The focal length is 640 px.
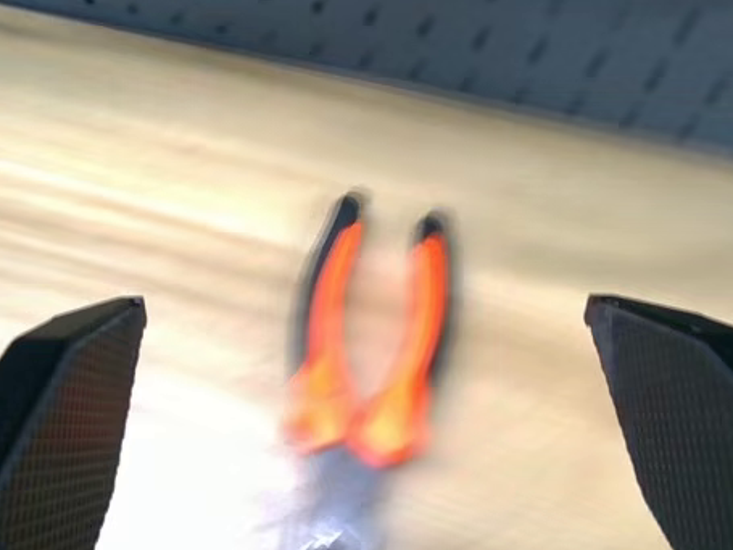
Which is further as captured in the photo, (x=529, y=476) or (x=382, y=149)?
(x=382, y=149)

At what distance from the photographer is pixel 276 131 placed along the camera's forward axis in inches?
11.42

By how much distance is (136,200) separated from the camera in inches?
10.29

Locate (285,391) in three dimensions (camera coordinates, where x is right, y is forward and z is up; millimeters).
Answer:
(-29, 224, -41)

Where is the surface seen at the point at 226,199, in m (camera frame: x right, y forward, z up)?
(-0.060, 0.267, 0.032)

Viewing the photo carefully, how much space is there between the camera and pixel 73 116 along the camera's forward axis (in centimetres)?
28.3

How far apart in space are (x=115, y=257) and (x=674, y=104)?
0.802 ft

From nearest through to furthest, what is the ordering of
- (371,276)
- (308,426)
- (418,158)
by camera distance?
(308,426), (371,276), (418,158)

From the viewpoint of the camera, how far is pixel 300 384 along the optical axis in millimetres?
223

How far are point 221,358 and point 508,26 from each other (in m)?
0.179

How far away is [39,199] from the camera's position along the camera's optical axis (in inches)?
10.11

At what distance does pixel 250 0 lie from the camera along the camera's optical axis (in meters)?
0.284

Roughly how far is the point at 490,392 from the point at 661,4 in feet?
0.525

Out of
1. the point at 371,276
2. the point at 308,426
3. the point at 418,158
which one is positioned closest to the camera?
the point at 308,426

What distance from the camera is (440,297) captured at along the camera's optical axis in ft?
0.803

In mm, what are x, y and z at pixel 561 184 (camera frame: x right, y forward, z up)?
(86, 292, 40)

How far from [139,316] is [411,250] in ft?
0.574

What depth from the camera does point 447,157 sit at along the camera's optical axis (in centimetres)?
29.2

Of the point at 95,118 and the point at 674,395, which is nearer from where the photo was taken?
the point at 674,395

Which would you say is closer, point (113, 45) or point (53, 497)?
point (53, 497)

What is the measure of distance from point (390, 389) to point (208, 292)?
79 mm

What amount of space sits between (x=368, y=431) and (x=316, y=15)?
0.185 m

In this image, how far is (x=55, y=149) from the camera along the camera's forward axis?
10.68 inches
